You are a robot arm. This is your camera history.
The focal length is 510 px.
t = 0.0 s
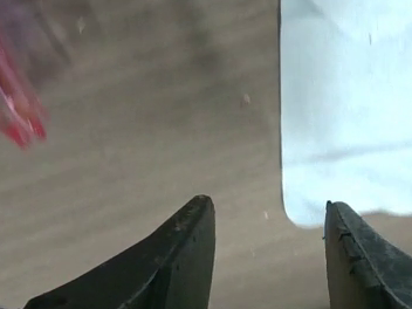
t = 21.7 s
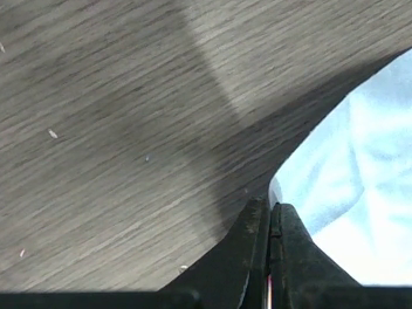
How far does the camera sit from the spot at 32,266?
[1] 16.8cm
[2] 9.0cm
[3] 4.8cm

1

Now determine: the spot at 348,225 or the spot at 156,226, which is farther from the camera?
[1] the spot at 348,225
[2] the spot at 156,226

1

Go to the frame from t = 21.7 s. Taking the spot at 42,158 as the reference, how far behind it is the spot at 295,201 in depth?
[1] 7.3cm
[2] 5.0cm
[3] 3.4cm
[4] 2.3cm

3

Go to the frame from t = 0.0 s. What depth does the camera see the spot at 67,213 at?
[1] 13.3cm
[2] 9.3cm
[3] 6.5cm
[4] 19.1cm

4

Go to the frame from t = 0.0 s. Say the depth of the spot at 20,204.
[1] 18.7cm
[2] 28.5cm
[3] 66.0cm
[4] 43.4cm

1

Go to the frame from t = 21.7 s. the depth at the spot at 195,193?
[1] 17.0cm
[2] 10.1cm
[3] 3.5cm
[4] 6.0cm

1

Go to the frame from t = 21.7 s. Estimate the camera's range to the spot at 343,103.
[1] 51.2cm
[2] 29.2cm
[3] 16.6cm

3

